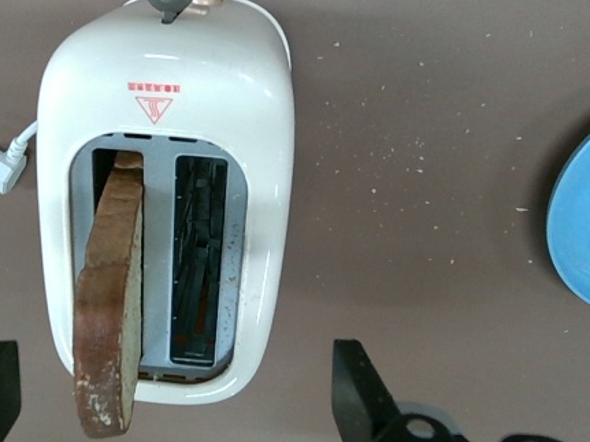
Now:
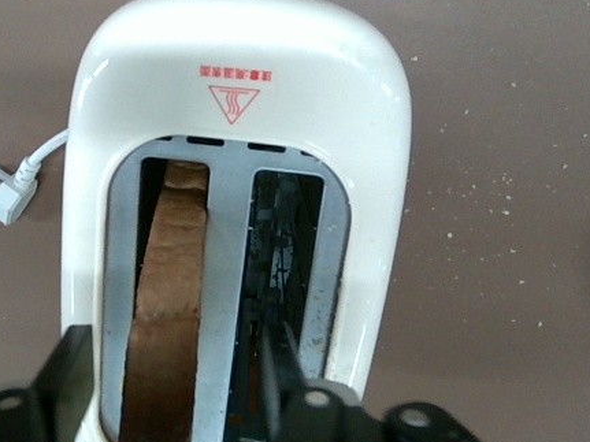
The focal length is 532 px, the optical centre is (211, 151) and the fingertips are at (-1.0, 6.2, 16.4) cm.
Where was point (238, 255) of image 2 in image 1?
[169, 217]
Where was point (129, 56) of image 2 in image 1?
[75, 78]
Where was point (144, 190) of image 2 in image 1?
[96, 172]
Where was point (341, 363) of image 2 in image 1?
[249, 294]
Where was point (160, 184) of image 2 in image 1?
[111, 165]
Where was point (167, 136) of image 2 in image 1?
[109, 133]
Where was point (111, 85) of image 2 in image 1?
[64, 99]
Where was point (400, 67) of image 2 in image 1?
[282, 75]
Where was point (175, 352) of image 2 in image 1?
[108, 287]
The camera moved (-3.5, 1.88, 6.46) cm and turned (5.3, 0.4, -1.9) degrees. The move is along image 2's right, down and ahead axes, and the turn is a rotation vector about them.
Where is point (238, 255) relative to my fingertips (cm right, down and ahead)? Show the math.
Same point in image 1: (169, 217)
Lens distortion: small
With the camera's turn undone = (169, 217) rotated by (-5.3, -0.4, 1.9) degrees = (162, 266)
Disparity in x = 162 − 238 = -76 px
Pixels from centre = 162 − 211 = -49 px
Depth = (focal length × move right − pixels from centre × move ahead) ÷ disparity = (532 × (-3.5) − (-49) × 6.46) ÷ (-76) = (-1862 − (-316.54)) ÷ (-76) = -1545.46 ÷ (-76) = 20.3 cm
Right of the camera = (x − centre x) × depth ÷ focal length = (238 − 211) × 20.3 ÷ 532 = 1.0 cm
Down from the camera = (y − centre y) × depth ÷ focal length = (255 − 151) × 20.3 ÷ 532 = 4.0 cm
Offset = (right, down, depth) − fingertips = (1.0, 4.0, 20.3) − (-1.0, 6.2, 16.4) = (2.0, -2.2, 3.9) cm
Between the fingers? no
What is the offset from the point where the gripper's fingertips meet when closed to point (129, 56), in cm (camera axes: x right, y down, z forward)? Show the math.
Same point in image 1: (75, 78)
Lens distortion: small
With the camera's turn undone = (75, 78) rotated by (-5.3, -0.4, 1.9) degrees = (74, 123)
Disparity in y = 123 − 56 = 67 px
Pixels from centre = 123 − 151 = -28 px
Depth = (focal length × move down − pixels from centre × move ahead) ÷ disparity = (532 × 1.88 − (-28) × 6.46) ÷ 67 = (1000.16 − (-180.88)) ÷ 67 = 1181.04 ÷ 67 = 17.6 cm
Right of the camera = (x − centre x) × depth ÷ focal length = (129 − 211) × 17.6 ÷ 532 = -2.7 cm
Down from the camera = (y − centre y) × depth ÷ focal length = (56 − 151) × 17.6 ÷ 532 = -3.1 cm
Offset = (right, down, depth) − fingertips = (-2.7, -3.1, 17.6) − (-1.0, 6.2, 16.4) = (-1.7, -9.3, 1.2) cm
Between the fingers? no
